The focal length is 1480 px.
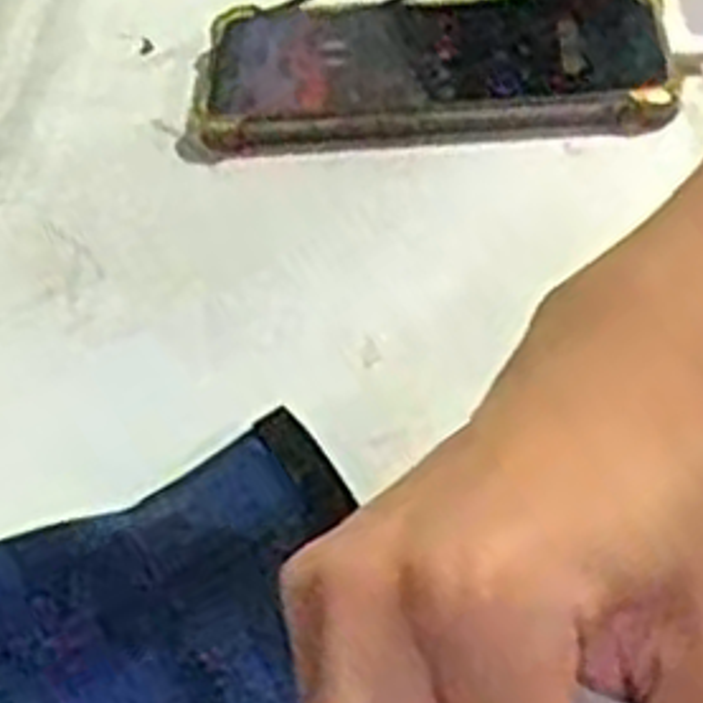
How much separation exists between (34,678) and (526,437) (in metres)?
0.140

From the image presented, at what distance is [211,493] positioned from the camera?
361 mm

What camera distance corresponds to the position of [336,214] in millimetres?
480

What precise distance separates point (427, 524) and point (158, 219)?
26.3 centimetres

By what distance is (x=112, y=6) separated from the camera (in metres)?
0.599

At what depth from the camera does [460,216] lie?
18.51 inches

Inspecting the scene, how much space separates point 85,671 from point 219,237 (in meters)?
0.182

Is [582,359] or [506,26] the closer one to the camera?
[582,359]

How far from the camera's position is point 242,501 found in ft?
1.173

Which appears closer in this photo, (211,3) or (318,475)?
(318,475)

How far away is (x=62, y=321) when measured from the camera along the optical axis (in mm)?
455

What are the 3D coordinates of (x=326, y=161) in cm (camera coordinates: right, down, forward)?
(-0.8, -6.4, 50.3)

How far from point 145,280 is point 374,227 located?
0.073 metres

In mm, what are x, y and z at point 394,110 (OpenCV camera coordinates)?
(15, -83, 513)

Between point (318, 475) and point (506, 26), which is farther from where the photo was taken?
point (506, 26)

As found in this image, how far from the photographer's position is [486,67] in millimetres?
525

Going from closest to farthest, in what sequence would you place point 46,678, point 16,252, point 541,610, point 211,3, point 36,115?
point 541,610
point 46,678
point 16,252
point 36,115
point 211,3

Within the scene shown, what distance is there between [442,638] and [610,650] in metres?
0.035

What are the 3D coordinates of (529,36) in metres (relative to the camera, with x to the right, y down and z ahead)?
(0.064, -0.114, 0.535)

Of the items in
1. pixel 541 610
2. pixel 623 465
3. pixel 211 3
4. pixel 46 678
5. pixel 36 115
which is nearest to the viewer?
pixel 541 610

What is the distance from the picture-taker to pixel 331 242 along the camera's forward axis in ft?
1.536

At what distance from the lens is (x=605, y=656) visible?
0.817 ft

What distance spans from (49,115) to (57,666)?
25.5cm
